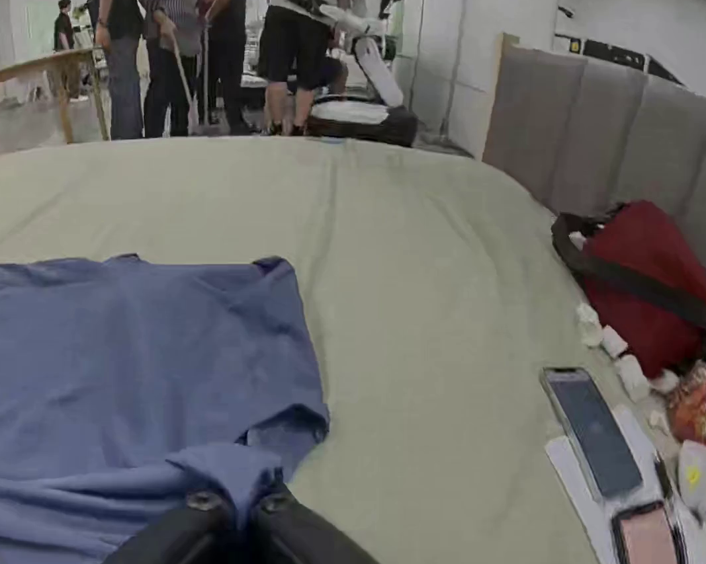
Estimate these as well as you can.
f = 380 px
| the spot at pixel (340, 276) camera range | 415 mm |
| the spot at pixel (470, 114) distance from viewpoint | 2786 mm |
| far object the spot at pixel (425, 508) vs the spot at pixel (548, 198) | The spot at pixel (548, 198) |
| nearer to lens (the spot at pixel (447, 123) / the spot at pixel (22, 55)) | The spot at pixel (447, 123) |
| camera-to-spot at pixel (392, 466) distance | 241 mm |
